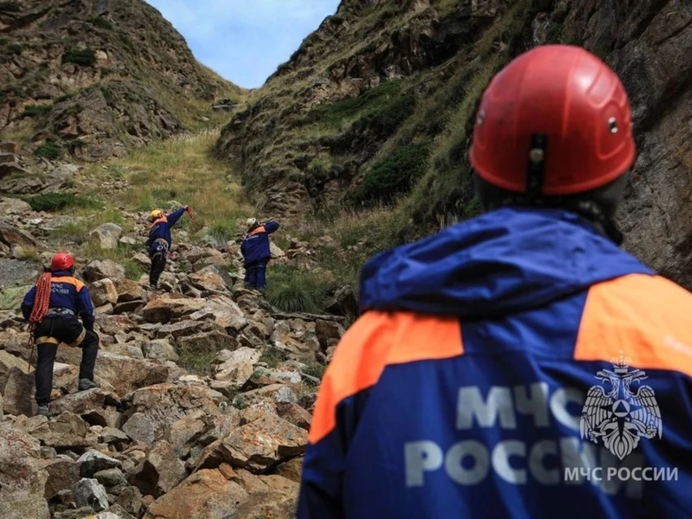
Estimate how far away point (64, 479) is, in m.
4.727
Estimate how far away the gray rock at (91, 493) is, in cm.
440.6
